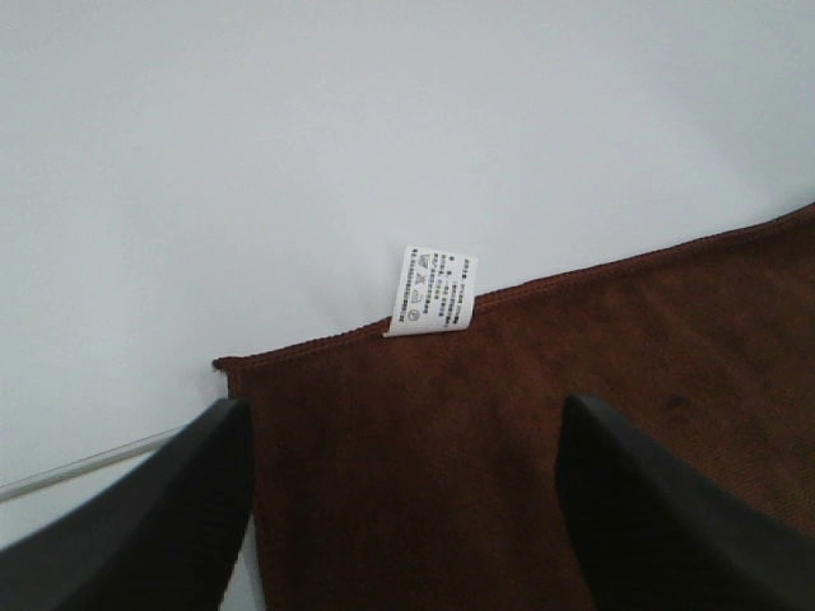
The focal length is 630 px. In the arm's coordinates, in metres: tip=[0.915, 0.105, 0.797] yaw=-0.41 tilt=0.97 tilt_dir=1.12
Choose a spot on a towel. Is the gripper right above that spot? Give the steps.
Towel: at (510, 421)
Spot straight below the gripper: (385, 528)
Gap right in the picture ≈ 0.038 m
Gap up in the picture ≈ 0.032 m
Picture right, in the arm's axes = (cos(yaw), sin(yaw)) = (cos(-0.41), sin(-0.41)) = (0.917, -0.399)
Picture up, in the arm's axes = (-sin(yaw), cos(yaw)) = (0.399, 0.917)
Move = gap right × picture right + gap up × picture up = 0.038 × (0.917, -0.399) + 0.032 × (0.399, 0.917) = (0.048, 0.014) m
Target = tip + move = (0.915, 0.105) + (0.048, 0.014) = (0.963, 0.119) m
Length of the move = √(0.048² + 0.014²) = 0.050 m
Lined up (within 0.02 m)? 0.050 ≥ 0.02, so no
